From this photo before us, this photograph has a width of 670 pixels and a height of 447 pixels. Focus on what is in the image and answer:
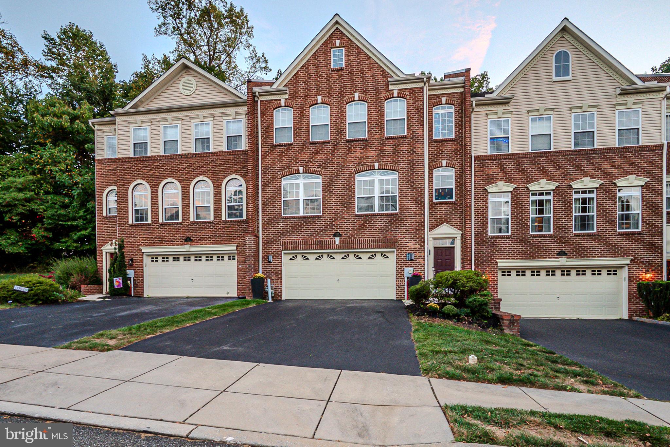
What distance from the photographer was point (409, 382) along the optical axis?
5113 mm

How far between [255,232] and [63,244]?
578 inches

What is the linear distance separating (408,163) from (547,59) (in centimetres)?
771

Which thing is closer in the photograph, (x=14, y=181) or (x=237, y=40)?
(x=14, y=181)

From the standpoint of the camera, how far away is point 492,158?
1406 cm

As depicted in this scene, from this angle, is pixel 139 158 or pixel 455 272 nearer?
pixel 455 272

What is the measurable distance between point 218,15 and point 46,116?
13.8 metres

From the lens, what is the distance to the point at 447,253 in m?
14.3

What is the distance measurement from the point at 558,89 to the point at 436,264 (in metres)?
9.44

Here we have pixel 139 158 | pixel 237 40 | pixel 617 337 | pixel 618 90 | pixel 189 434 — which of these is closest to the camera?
pixel 189 434

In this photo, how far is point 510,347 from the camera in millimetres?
7238

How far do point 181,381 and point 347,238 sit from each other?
10.0 metres

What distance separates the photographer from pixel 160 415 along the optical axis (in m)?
4.05

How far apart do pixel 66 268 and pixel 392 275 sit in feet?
54.6

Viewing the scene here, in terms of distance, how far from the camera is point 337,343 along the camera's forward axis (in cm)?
743

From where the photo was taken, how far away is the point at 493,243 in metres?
13.9

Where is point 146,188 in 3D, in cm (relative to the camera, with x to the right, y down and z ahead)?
(-982, -181, 1631)

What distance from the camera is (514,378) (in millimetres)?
5375

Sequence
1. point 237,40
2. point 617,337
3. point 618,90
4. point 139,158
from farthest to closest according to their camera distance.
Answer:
1. point 237,40
2. point 139,158
3. point 618,90
4. point 617,337

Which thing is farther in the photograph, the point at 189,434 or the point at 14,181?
the point at 14,181

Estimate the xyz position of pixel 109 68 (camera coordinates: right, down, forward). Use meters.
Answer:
(-18.24, -12.53, 25.31)

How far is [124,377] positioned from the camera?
529cm

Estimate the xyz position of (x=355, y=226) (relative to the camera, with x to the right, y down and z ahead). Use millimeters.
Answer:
(933, 152, 14500)
